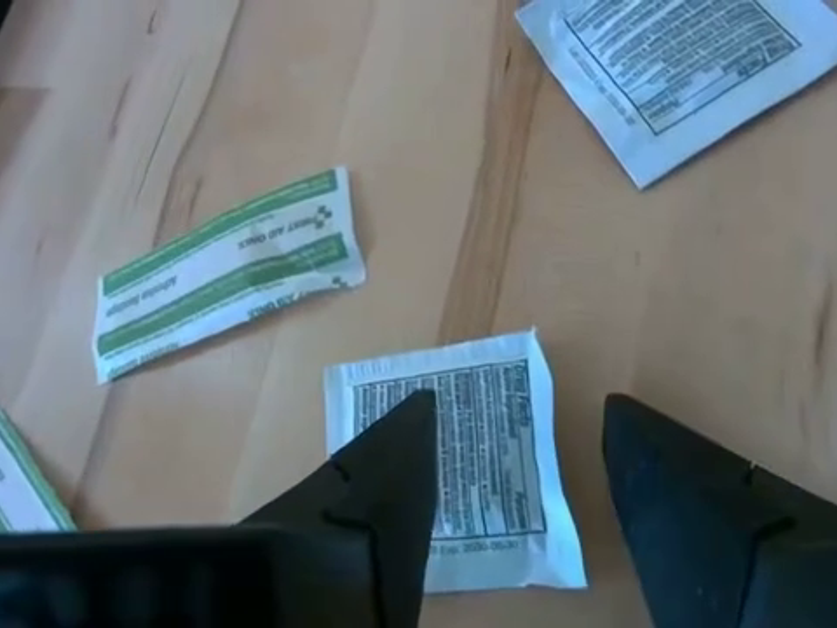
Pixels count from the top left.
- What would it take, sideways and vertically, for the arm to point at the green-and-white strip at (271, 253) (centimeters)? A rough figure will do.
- left: 6 cm, up: 2 cm
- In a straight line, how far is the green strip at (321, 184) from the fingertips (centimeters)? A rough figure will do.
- 8 cm
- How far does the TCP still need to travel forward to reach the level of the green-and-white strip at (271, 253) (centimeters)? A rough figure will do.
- 5 cm
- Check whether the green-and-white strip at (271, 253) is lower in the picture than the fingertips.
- no
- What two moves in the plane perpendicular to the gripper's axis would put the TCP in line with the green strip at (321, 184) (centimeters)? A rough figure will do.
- left: 5 cm, up: 4 cm
